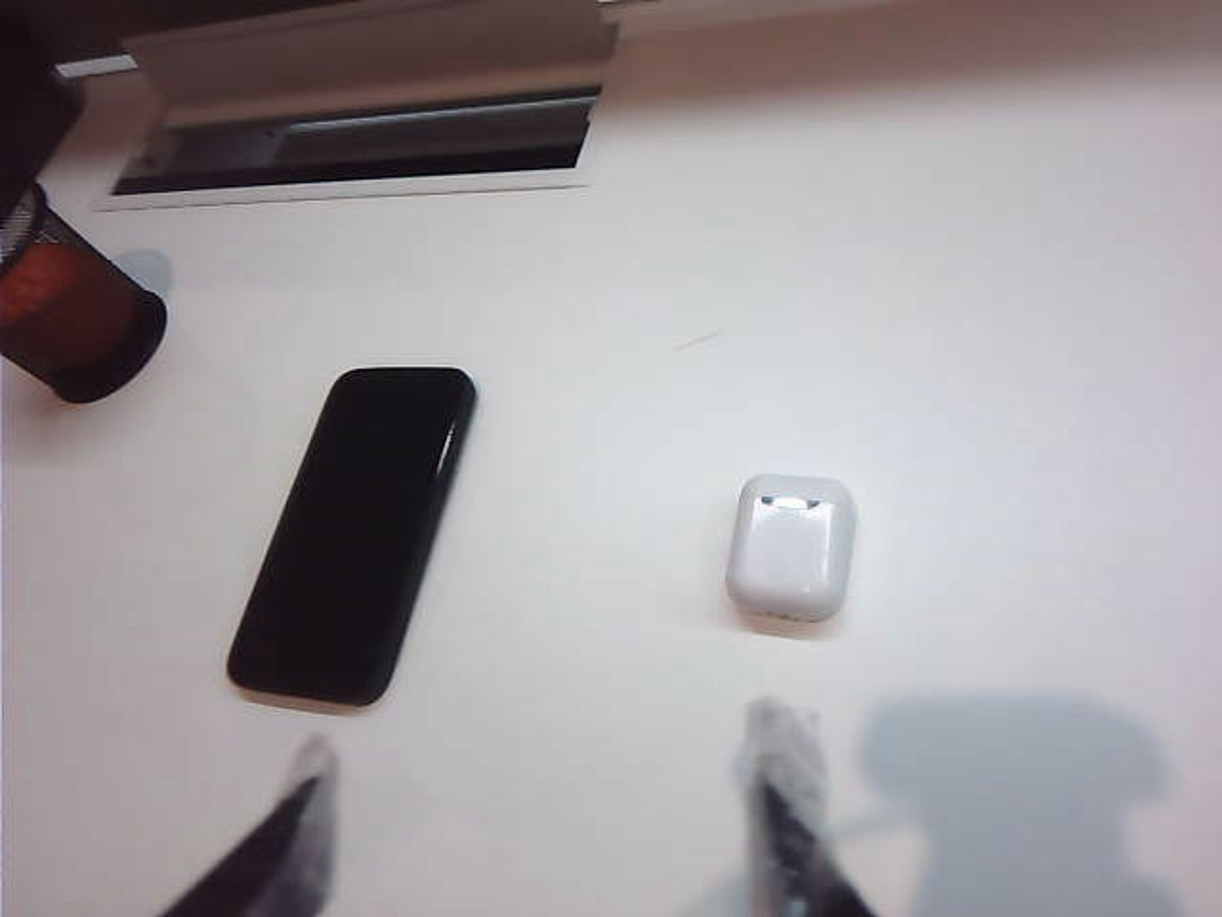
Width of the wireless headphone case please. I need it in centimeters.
4.4cm.
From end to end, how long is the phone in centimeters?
16.7cm.
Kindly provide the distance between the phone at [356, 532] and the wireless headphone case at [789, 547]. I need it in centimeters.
19.9cm.
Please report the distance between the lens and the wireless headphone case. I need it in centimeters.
32.7cm.
